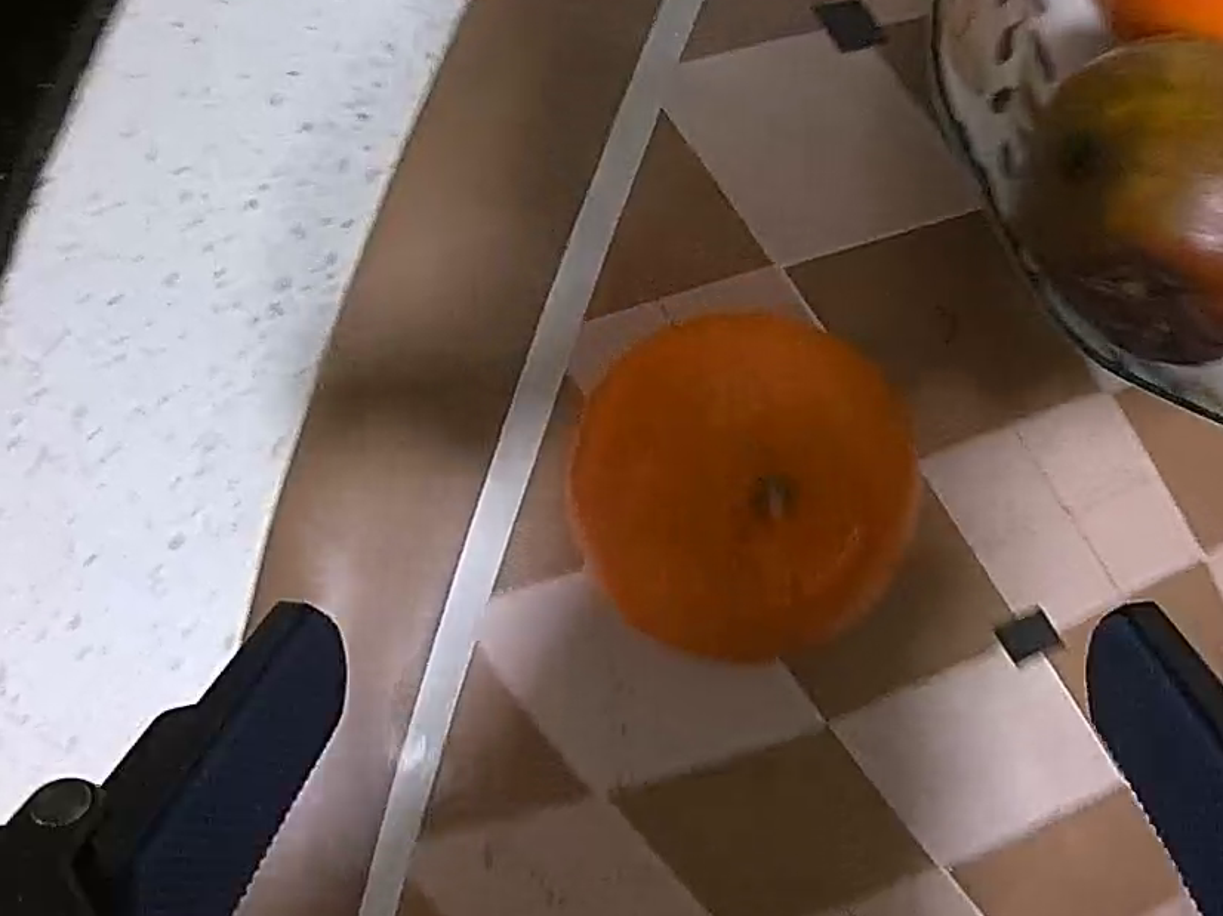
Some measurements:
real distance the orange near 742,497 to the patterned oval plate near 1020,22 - 0.13 m
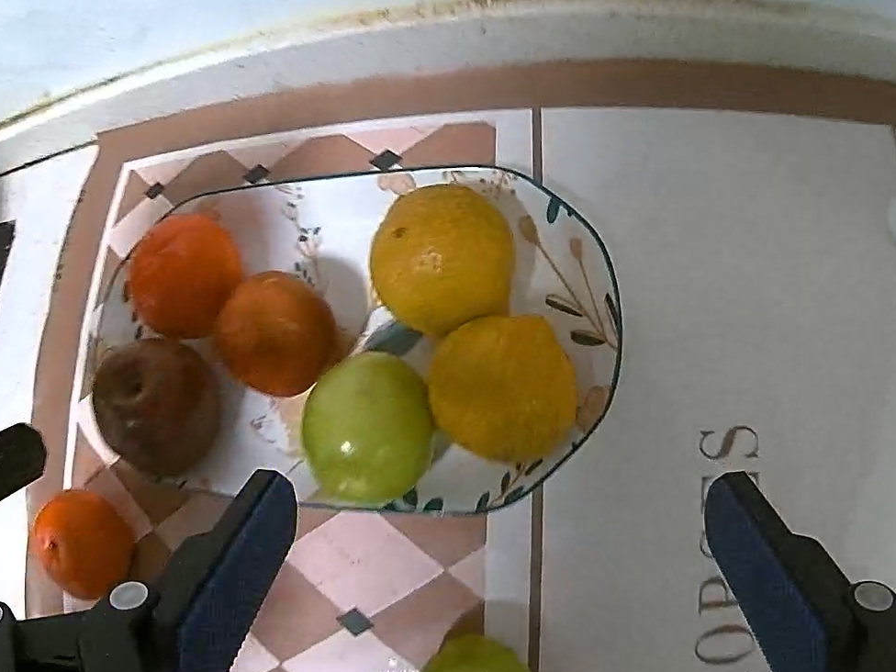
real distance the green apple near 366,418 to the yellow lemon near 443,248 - 0.07 m
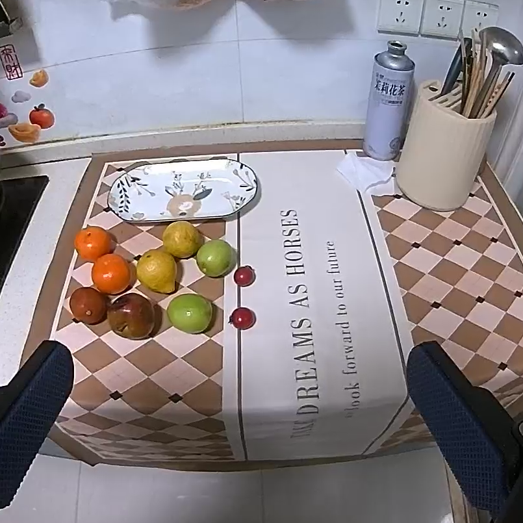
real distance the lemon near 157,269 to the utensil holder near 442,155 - 0.50 m
